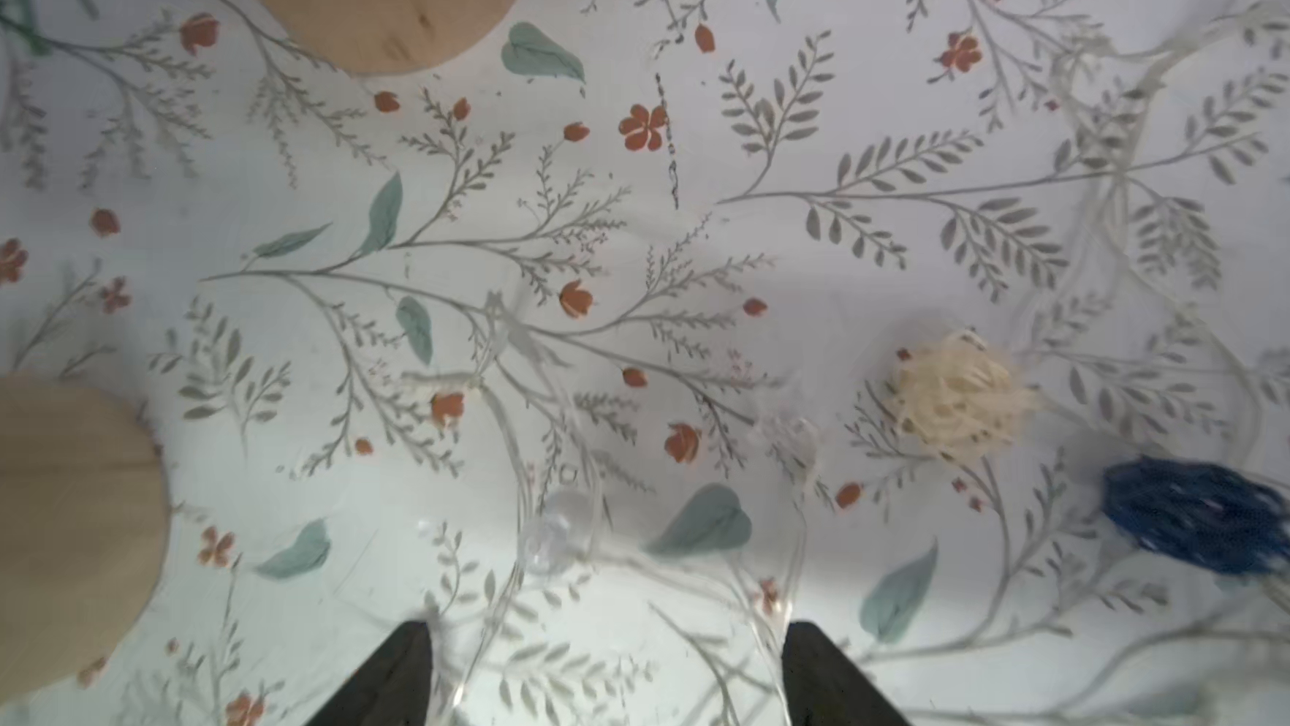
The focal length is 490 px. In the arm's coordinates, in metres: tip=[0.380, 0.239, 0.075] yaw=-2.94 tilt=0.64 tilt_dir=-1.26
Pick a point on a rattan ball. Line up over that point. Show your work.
Rattan ball: pixel (961, 392)
Spot straight below the gripper: (626, 582)
Error right in the image ≈ 0.096 m
Error up in the image ≈ 0.053 m
Image right, in the arm's axes = (cos(yaw), sin(yaw)) = (cos(-2.94), sin(-2.94)) = (-0.980, -0.200)
Image up, in the arm's axes = (-sin(yaw), cos(yaw)) = (0.200, -0.980)
Move = error right * image right + error up * image up = 0.096 * (-0.980, -0.200) + 0.053 * (0.200, -0.980) = (-0.083, -0.071) m
New position = tip + move = (0.380, 0.239) + (-0.083, -0.071) = (0.297, 0.168) m
Distance to move = sqrt((-0.083)^2 + (-0.071)^2) = 0.109 m
Already lined up (within 0.02 m)? 0.109 >= 0.02, so no
